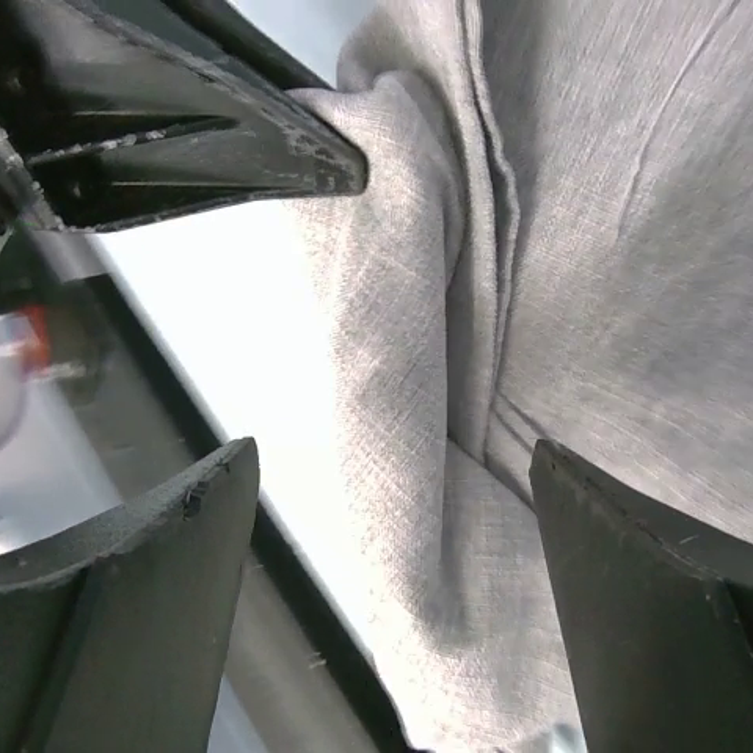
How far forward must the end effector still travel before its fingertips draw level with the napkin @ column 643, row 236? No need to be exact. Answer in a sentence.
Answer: In the pointing direction, the distance still to close between the jaws and the napkin @ column 643, row 236 is 4 centimeters.
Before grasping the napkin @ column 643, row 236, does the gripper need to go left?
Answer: No.
